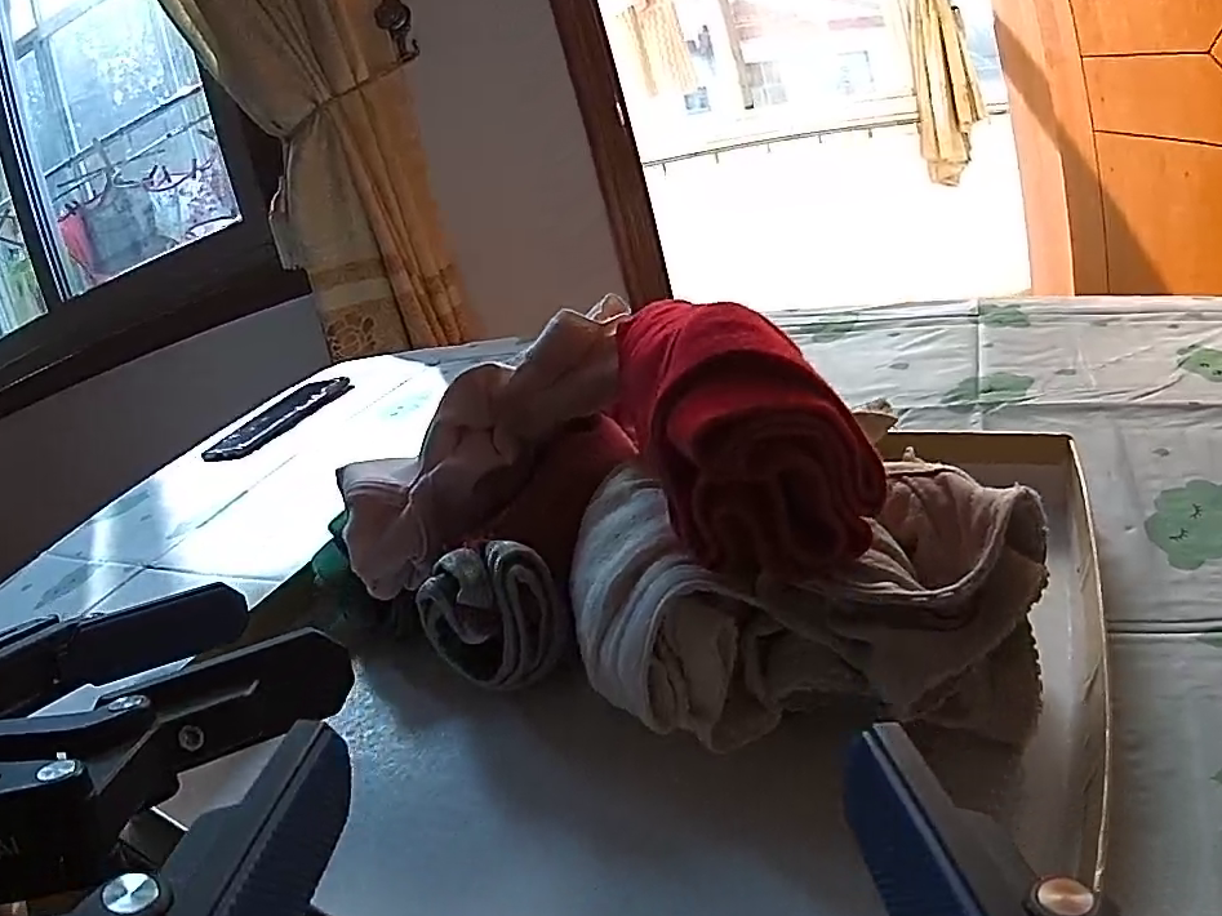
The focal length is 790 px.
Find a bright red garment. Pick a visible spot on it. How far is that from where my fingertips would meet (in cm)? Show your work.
Where the fingertips would meet: at (601, 741), depth ≈ 12.9 cm
Bright red garment: at (773, 485), depth ≈ 17.2 cm
Ahead = object depth − fingertip depth = 17.2 − 12.9 = 4.3 cm
Right of the fingertips ≈ 3.8 cm
Down from the fingertips ≈ -4.5 cm
Total distance = √(ahead² + right² + down²) = √(4.3² + 3.8² + (-4.5)²) = 7.3 cm
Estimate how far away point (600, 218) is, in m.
1.187
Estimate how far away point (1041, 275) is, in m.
1.300
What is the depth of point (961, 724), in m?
0.188
